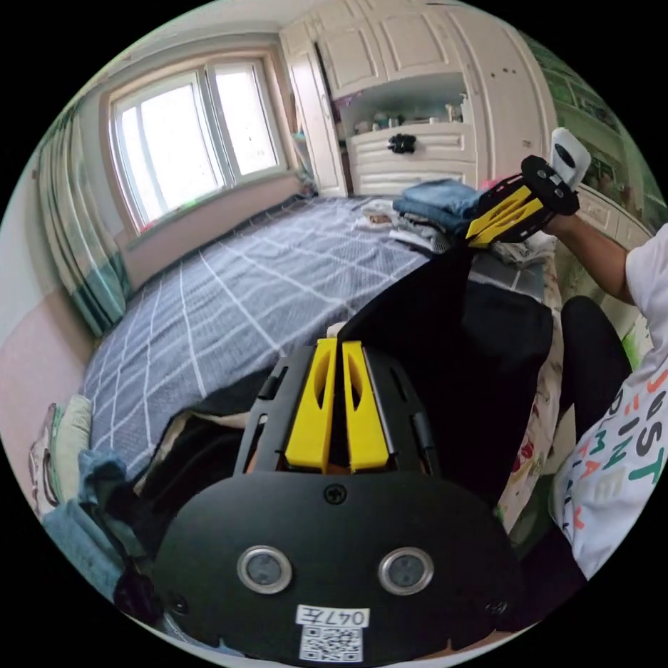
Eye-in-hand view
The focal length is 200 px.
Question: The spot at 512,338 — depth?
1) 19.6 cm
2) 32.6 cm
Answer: 2

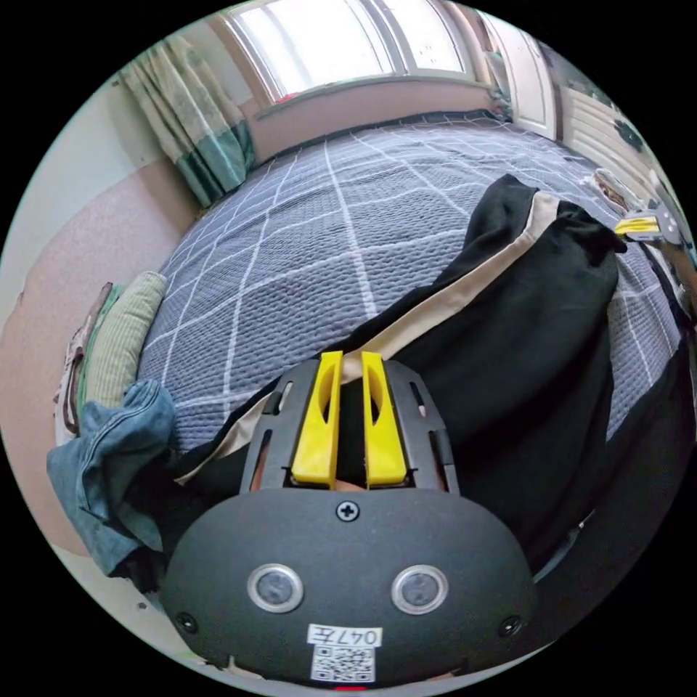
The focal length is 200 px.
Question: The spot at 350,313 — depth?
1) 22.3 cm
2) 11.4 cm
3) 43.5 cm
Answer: 1

